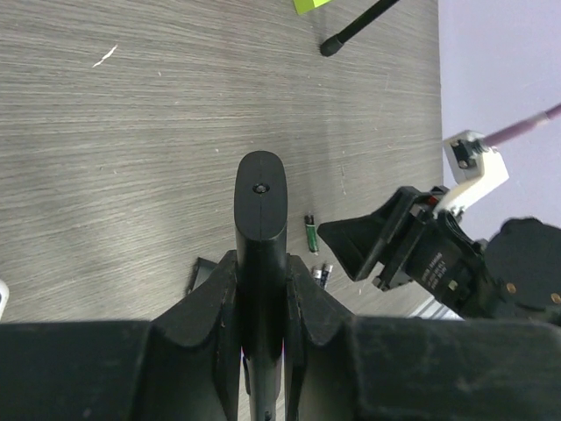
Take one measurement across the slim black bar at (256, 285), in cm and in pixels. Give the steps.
Physical size ≈ 1.3 cm
Edges: (237, 285), (286, 285)
Apparent size = 286 - 237 = 49 px
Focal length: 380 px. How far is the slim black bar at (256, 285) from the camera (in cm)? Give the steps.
Depth = focal length × physical size / apparent size = 380 × 1.3 / 49 = 10.1 cm
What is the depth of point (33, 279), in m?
0.232
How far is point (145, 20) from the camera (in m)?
0.281
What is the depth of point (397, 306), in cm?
62.2
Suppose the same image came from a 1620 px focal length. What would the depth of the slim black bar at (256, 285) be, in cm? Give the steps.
Depth = focal length × physical size / apparent size = 1620 × 1.3 / 49 = 43.0 cm
